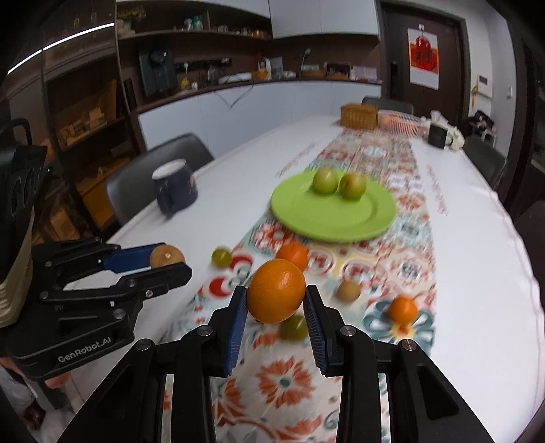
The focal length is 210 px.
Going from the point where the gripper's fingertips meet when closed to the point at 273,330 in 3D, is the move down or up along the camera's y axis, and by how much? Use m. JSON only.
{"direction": "down", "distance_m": 0.063}

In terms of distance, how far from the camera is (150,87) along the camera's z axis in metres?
0.92

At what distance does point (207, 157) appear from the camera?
2.032 ft

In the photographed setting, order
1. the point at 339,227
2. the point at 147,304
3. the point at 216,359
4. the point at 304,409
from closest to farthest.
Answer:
the point at 216,359 → the point at 304,409 → the point at 147,304 → the point at 339,227

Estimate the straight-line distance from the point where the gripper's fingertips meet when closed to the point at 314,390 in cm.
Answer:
11.3

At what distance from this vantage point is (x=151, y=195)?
0.48 meters

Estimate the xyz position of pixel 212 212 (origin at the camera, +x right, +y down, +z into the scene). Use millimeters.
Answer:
(-118, -42, 382)

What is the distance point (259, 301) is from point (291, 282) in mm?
19

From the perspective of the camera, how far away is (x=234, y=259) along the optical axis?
28.7cm

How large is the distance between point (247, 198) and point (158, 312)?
0.27m

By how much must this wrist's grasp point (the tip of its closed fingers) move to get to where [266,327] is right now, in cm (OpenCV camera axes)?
(-1.1, 6.2, 7.8)

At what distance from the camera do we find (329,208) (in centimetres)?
34.8

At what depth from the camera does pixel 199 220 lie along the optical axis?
367 mm

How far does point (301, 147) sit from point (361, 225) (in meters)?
0.41

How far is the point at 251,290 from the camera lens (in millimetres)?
111

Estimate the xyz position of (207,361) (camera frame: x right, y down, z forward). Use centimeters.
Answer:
(-2.5, 4.7, 6.4)

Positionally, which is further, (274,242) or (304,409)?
(274,242)

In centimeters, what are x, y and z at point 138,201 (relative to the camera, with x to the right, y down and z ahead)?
(-35.0, -8.3, 44.9)

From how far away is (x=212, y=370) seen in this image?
6.4cm

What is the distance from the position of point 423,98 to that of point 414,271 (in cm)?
232.1

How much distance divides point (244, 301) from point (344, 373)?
6.4 centimetres

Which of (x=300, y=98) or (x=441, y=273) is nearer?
(x=441, y=273)

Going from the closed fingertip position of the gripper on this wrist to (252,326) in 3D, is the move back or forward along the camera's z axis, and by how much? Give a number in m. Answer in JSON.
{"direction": "forward", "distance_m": 0.081}

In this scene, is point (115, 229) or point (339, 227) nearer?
point (339, 227)

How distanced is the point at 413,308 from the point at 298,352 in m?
0.13

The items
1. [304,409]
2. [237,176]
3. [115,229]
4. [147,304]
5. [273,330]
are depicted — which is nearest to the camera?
[304,409]

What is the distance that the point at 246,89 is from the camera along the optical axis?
47.83 inches
